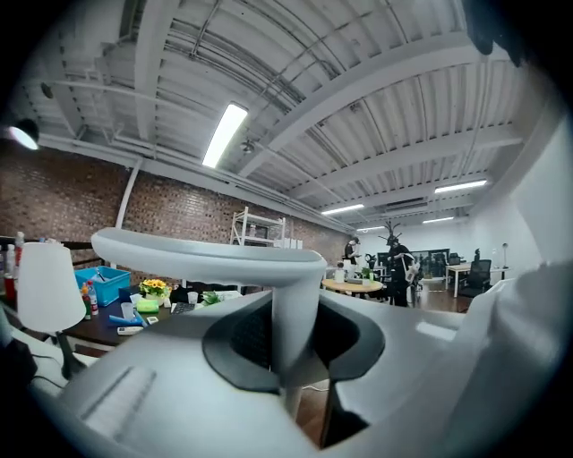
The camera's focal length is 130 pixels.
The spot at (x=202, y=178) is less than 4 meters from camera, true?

yes

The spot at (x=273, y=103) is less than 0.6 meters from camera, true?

no

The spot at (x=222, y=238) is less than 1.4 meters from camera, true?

no

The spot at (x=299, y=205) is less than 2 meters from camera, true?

no

